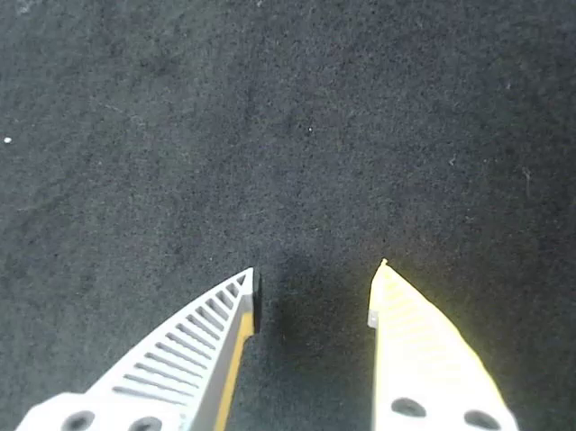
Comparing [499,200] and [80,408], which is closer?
[80,408]

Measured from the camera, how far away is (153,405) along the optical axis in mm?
74

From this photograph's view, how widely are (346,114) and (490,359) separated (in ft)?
0.297

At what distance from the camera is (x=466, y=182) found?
5.34 inches

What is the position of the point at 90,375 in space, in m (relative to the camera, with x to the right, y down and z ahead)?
(-0.066, 0.054, 0.137)

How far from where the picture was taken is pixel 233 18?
144 millimetres

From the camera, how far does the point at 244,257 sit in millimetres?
137

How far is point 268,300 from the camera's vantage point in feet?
0.445

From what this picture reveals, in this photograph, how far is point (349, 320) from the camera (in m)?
0.134

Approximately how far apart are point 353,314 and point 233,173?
2.42 inches

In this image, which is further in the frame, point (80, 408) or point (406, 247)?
point (406, 247)

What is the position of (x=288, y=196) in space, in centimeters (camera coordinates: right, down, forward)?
(0.0, -0.6, 13.8)

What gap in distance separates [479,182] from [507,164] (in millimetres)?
11

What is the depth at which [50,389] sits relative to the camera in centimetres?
13.7

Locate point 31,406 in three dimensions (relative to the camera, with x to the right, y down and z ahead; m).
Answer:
(-0.087, 0.065, 0.137)

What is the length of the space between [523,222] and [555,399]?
5.6 centimetres

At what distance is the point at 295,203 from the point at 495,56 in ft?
0.272

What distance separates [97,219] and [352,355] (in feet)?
0.319

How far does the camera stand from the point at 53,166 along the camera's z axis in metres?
0.143

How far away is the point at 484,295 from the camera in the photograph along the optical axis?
132 millimetres
